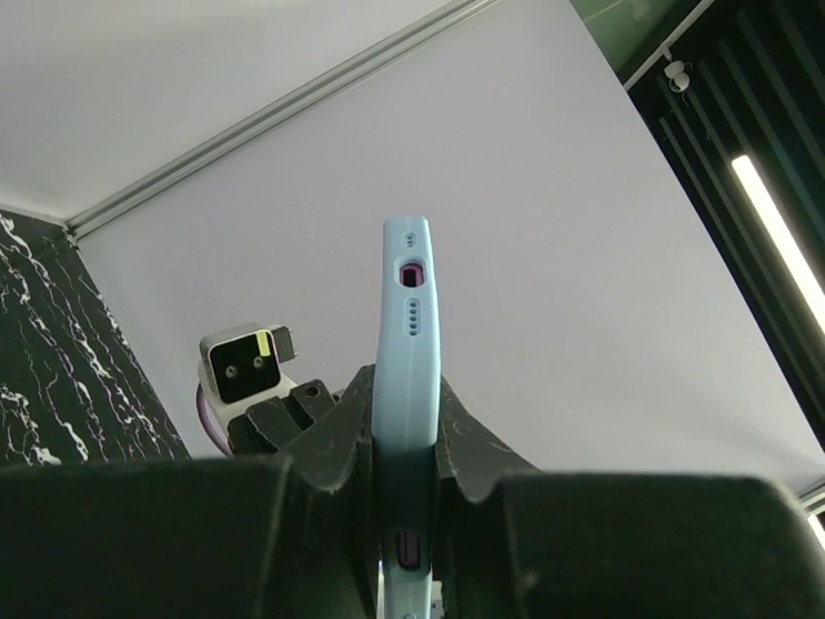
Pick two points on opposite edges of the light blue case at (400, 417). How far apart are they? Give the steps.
Actual span ≈ 1.2 cm
Opposite edges: (373, 416), (437, 419)
Span in pixels = √((437 - 373)² + (419 - 416)²) = 64 px
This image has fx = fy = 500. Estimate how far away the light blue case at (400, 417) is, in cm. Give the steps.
Depth = focal length · actual span / span in pixels = 500 · 1.2 / 64 = 9.4 cm
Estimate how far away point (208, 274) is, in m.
0.876
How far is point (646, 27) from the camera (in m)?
2.110
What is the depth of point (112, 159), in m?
0.771
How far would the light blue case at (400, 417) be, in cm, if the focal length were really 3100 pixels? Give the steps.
Depth = focal length · actual span / span in pixels = 3100 · 1.2 / 64 = 58.1 cm
